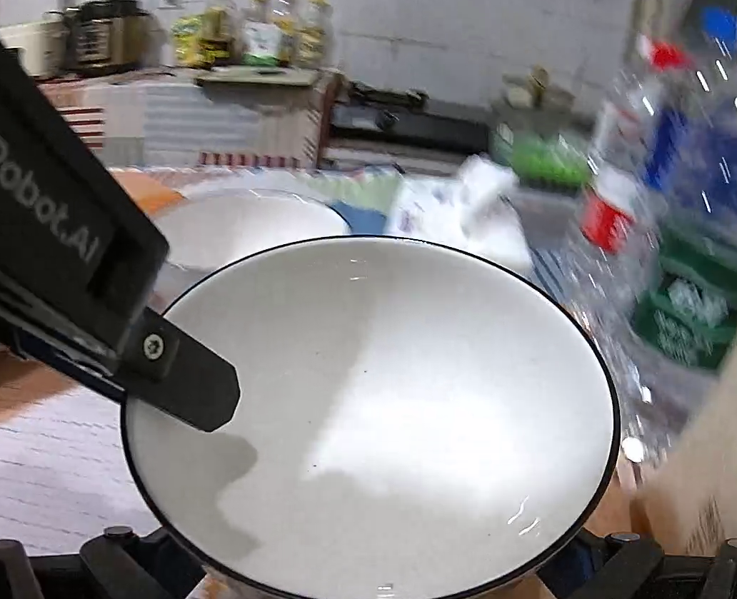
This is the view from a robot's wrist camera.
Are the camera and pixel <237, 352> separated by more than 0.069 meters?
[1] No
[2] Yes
2
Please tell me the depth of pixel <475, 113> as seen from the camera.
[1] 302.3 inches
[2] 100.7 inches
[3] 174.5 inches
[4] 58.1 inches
4
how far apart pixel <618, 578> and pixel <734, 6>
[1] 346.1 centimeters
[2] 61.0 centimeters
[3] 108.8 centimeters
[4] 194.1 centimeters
3
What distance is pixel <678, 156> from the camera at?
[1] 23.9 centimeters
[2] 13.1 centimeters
1
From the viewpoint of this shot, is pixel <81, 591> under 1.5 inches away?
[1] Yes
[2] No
2
